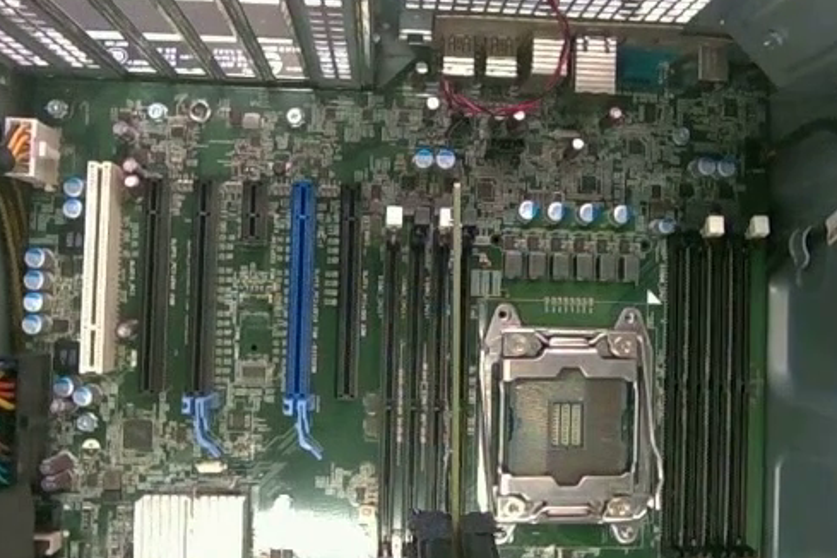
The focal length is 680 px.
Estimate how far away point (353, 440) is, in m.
0.29
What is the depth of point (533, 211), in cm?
28.7
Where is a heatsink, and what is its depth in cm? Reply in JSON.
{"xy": [189, 536], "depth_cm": 27.6}
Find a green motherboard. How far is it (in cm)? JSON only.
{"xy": [425, 194], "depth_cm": 29.2}
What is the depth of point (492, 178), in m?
0.29
